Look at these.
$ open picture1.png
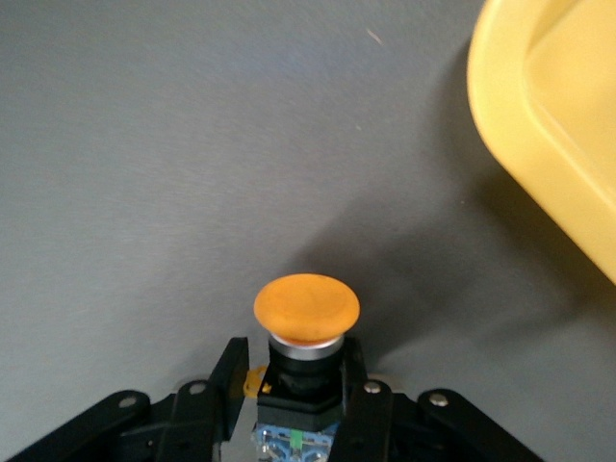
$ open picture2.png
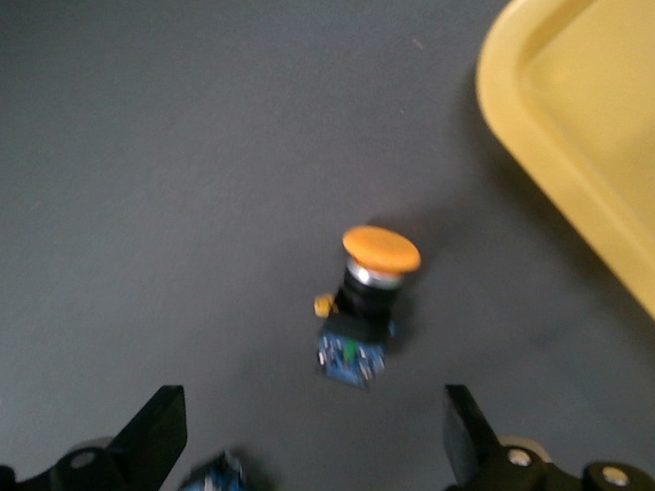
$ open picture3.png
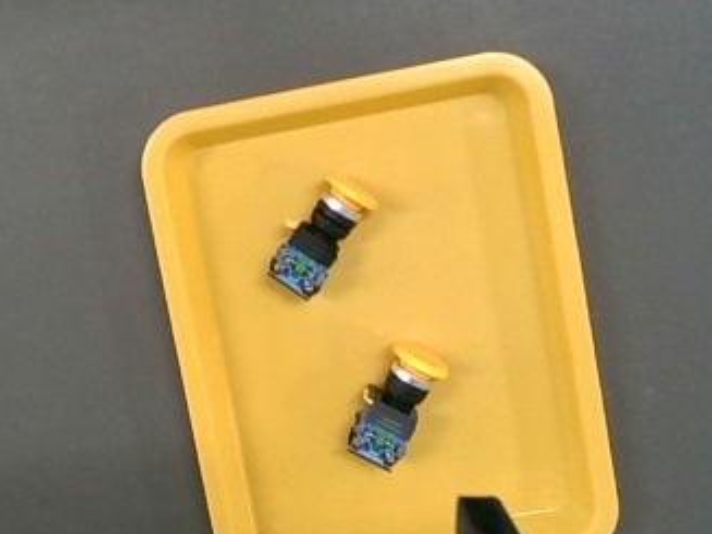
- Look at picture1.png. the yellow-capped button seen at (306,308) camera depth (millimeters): 132
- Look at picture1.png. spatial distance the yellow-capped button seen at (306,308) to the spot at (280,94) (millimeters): 81
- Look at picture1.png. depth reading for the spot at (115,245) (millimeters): 172
